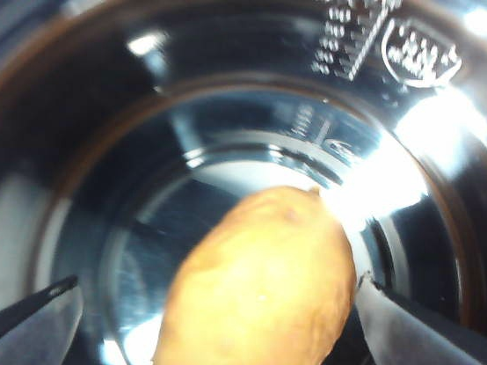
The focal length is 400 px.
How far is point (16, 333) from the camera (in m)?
0.093
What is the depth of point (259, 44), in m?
0.147
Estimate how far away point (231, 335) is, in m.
0.117
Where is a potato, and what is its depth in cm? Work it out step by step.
Pixel: (259, 301)
Edges: (186, 258), (320, 362)
Apparent span = √((320 - 186)² + (362 - 258)²) = 170 px
True span ≈ 5.4 cm
Depth = focal length × true span / apparent span = 400 × 5.4 / 170 = 12.7 cm
